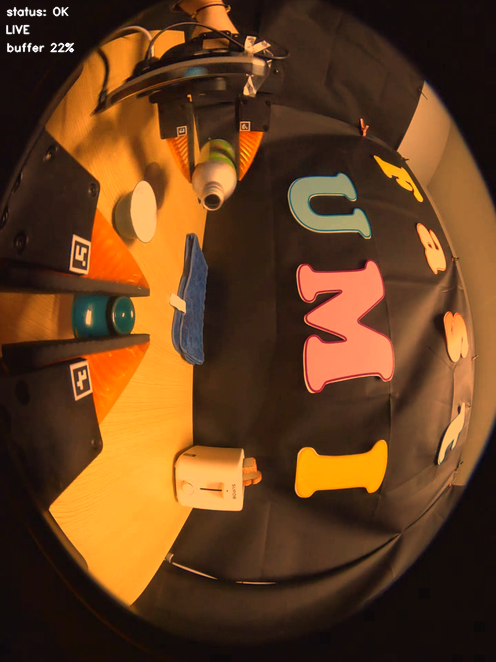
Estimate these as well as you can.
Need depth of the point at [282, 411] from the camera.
53.8 centimetres.
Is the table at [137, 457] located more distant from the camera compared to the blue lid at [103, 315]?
Yes.
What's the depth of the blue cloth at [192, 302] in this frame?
56.8 centimetres.
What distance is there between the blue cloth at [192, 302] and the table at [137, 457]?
41.5 centimetres.
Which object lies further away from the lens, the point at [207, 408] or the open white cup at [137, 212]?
The point at [207, 408].
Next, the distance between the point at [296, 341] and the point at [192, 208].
54.8 centimetres.
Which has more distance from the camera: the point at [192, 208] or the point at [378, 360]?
The point at [192, 208].
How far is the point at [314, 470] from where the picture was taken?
45.6 centimetres.
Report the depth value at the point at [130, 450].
23.5 centimetres.
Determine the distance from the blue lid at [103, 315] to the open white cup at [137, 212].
20.7 centimetres.
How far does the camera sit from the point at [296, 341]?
58.6 centimetres.
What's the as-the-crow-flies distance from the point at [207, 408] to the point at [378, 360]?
56.1 centimetres.
